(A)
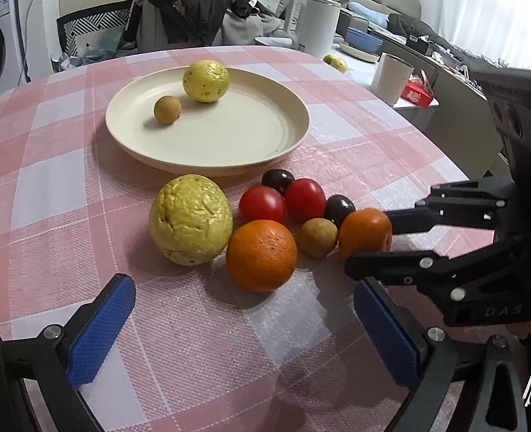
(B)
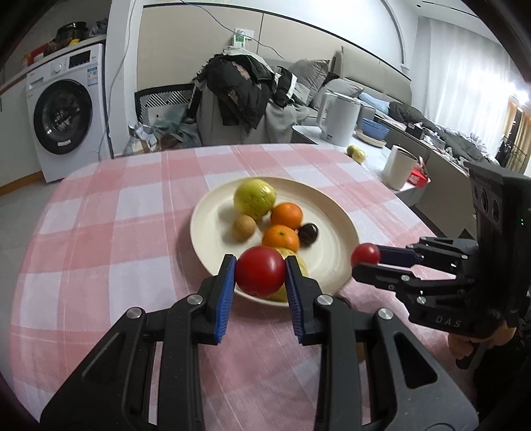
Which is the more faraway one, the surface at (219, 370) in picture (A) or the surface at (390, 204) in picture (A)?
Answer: the surface at (390, 204) in picture (A)
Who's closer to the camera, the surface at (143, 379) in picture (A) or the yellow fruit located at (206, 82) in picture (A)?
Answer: the surface at (143, 379) in picture (A)
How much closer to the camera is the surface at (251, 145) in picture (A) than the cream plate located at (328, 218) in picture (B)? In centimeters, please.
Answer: 4.4 cm
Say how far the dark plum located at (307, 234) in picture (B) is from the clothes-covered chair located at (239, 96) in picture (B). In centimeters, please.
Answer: 95.6 cm
